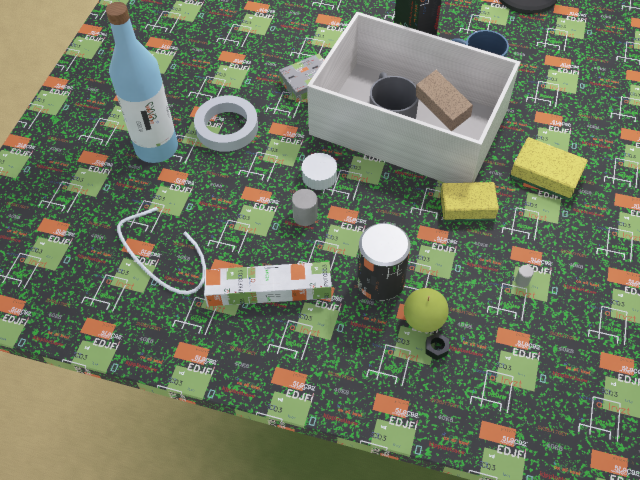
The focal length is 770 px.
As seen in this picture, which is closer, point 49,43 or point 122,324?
point 122,324

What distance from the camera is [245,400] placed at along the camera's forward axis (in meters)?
1.09

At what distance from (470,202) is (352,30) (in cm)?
38.1

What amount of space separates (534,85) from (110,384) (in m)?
1.22

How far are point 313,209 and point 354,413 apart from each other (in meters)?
0.33

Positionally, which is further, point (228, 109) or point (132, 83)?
point (228, 109)

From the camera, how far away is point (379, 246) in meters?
1.10

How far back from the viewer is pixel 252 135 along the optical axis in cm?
134.6

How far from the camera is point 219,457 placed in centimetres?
179.1

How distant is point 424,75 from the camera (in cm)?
139.8

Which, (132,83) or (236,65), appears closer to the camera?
(132,83)

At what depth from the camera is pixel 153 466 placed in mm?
1781

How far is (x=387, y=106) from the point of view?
4.496 ft

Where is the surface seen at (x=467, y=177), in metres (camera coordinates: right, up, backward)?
(0.242, 0.103, -1.261)

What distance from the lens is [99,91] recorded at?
1425 mm

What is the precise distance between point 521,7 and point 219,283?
842 mm

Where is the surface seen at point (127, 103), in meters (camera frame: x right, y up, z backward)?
(-0.304, 0.215, -1.210)
